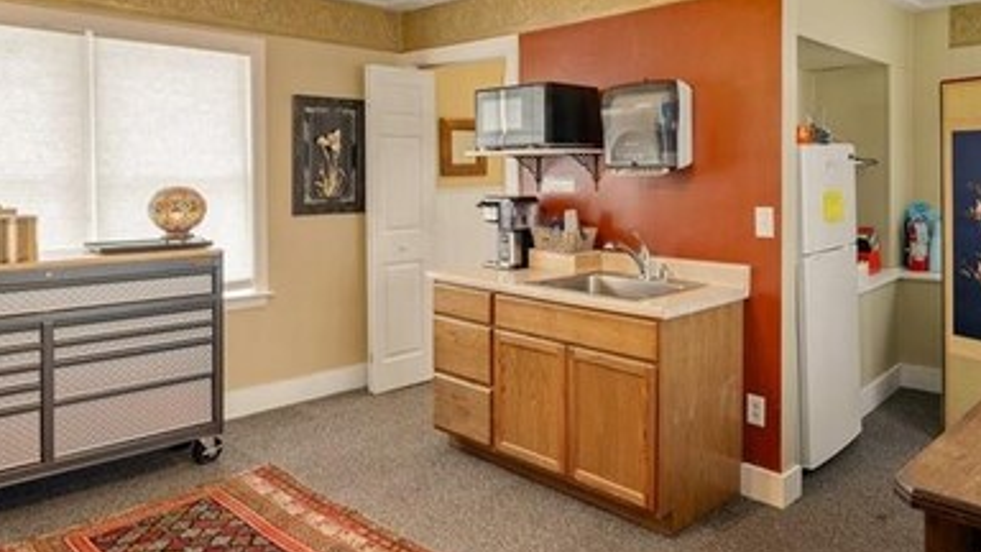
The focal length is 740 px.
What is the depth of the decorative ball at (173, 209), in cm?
390.8
